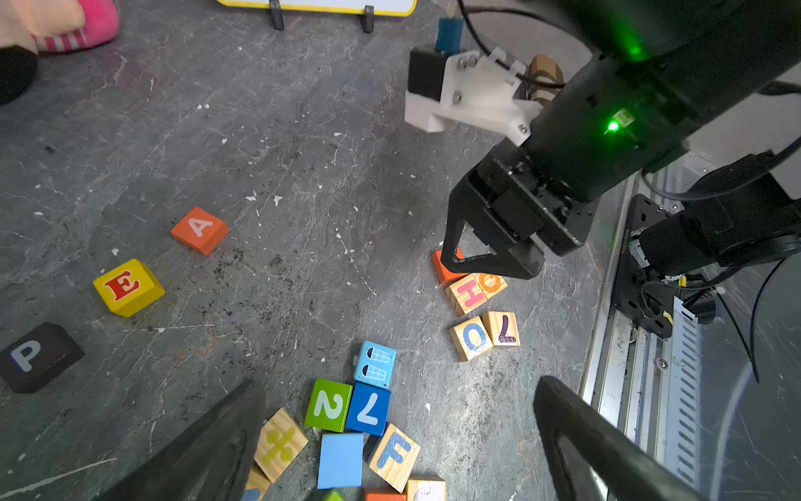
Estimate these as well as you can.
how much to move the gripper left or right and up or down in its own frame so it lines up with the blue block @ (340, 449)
You'd move 0.042 metres left and 0.128 metres down.
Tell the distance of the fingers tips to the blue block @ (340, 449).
That's about 0.145 metres.
